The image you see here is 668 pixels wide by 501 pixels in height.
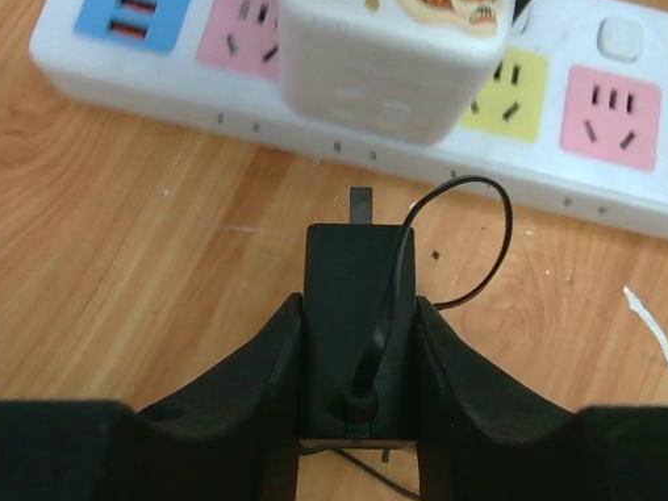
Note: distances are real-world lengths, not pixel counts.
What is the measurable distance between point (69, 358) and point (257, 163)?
0.309 ft

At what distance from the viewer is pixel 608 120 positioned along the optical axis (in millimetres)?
190

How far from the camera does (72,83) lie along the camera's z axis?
0.650ft

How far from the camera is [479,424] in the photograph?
0.067 m

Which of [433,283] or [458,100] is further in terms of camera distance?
[433,283]

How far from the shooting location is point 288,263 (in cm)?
20.8

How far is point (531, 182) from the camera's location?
0.190 m

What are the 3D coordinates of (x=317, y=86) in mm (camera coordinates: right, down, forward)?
(-5, -47, 163)

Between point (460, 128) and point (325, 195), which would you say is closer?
point (460, 128)

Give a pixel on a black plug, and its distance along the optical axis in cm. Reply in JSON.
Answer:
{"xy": [357, 287], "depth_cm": 12.7}

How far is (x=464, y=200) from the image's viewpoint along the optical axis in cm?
21.4

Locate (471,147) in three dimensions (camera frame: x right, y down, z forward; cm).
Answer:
(4.6, -3.4, 18.7)

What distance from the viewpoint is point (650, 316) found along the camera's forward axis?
20.7 centimetres

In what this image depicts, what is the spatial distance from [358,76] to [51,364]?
142 mm

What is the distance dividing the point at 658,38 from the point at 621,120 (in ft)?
0.121

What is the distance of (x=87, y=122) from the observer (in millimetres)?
216

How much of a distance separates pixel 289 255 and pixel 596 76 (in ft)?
0.414

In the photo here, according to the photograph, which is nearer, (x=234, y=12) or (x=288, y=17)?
(x=288, y=17)
